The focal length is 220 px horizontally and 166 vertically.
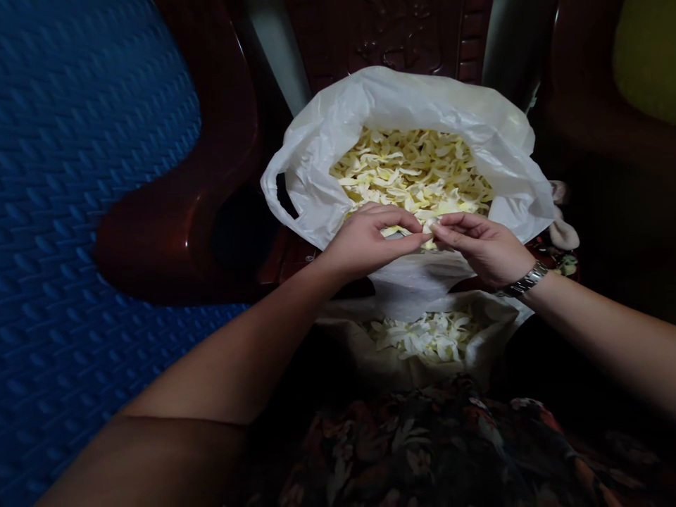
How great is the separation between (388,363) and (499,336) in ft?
0.77

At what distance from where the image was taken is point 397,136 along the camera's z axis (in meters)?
0.48

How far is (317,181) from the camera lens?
37.0cm

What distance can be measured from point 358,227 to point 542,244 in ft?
1.41

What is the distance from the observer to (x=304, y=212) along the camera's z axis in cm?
47.4

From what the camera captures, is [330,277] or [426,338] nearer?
[330,277]

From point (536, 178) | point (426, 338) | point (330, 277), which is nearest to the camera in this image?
point (330, 277)

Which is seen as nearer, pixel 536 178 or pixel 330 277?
pixel 330 277

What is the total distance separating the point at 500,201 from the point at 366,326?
1.572 ft

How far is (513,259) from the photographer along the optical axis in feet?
0.63

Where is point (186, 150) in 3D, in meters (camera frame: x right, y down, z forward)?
(-0.278, -0.257, 0.488)

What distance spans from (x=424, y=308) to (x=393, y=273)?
0.396ft

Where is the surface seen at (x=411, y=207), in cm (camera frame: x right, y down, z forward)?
(15.8, -13.6, 46.6)

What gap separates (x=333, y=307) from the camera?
0.53 m

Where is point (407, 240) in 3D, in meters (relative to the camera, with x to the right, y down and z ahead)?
(0.069, -0.017, 0.217)

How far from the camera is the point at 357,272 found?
0.22 meters

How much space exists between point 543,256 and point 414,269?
10.59 inches

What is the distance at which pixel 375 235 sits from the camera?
8.74 inches

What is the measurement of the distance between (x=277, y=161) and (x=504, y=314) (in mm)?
554

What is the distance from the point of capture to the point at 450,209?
0.42m

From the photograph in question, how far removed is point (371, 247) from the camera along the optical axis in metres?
0.21

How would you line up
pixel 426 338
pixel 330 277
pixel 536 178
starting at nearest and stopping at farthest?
pixel 330 277 < pixel 536 178 < pixel 426 338
